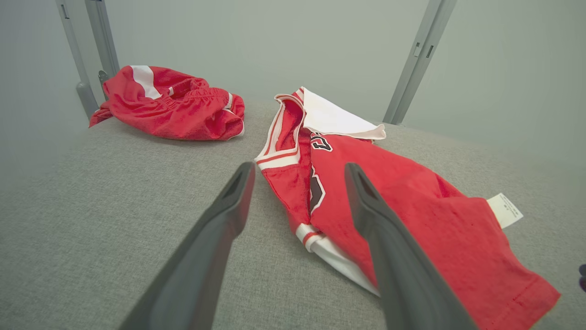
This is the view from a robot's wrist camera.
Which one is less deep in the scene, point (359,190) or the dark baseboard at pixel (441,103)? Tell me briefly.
No dark baseboard in view, so I can't say.
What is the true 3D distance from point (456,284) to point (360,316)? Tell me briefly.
approx 7 cm
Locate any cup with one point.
This photo doesn't show any cup.
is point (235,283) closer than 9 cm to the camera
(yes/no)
no
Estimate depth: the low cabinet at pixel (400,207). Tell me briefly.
I can't spot any low cabinet.
